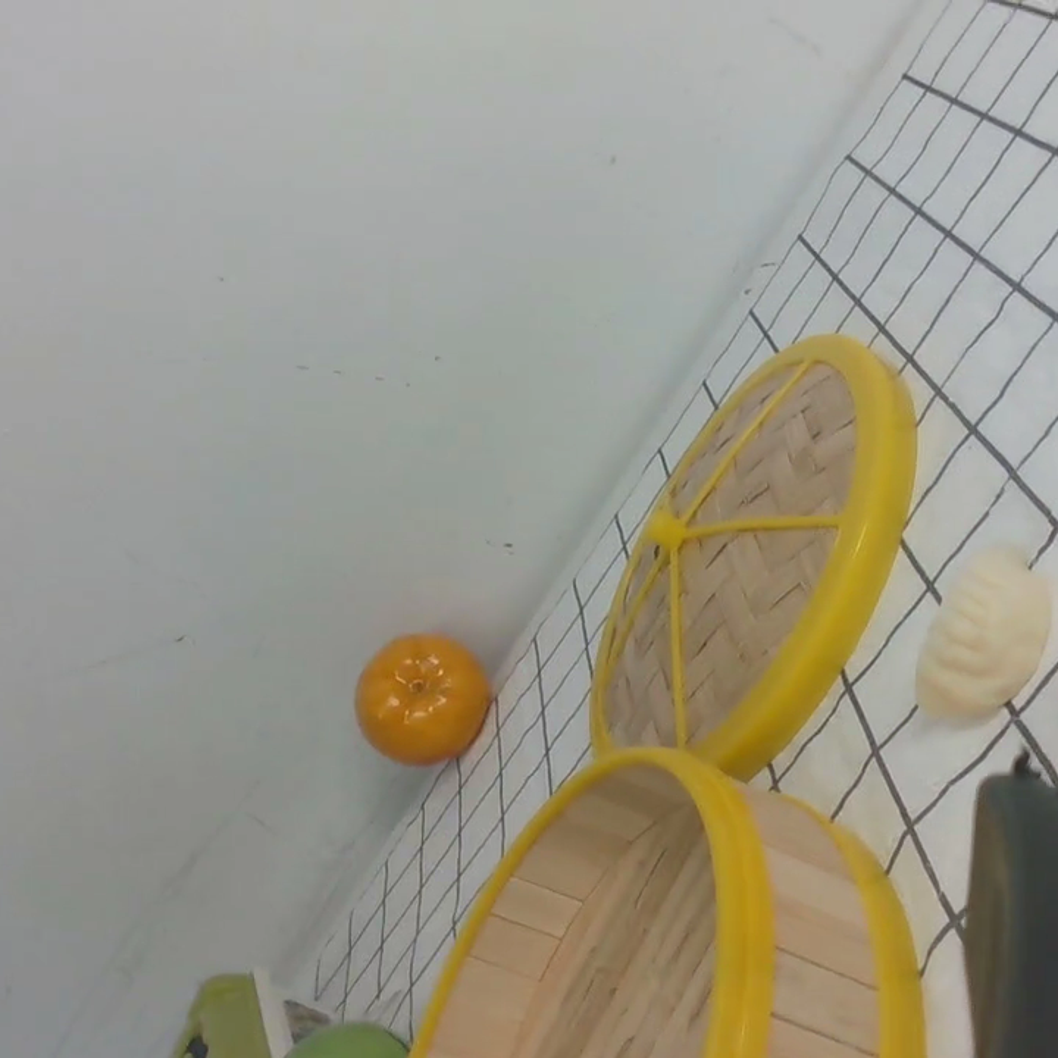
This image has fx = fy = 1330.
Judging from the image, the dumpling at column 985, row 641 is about 5.2 cm long.
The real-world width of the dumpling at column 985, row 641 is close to 3.2 cm.
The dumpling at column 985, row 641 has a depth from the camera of 39.3 cm.
